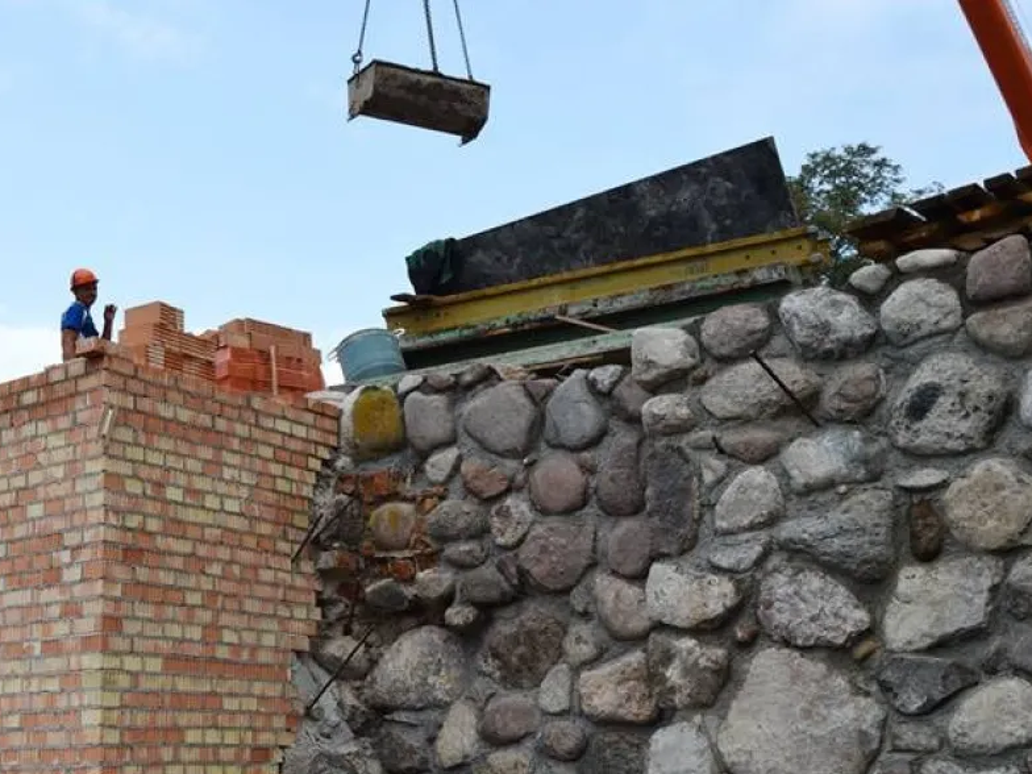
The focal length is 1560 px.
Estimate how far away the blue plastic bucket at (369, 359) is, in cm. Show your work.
Edge pixels: (336, 361), (400, 344)
Physical size: about 33.1 cm
Size in the image = sqrt((400 - 336)^2 + (361 - 344)^2) = 66 px
Distance from the camera = focal length * physical size / size in the image = 1560 * 33.1 / 66 = 782.4 cm
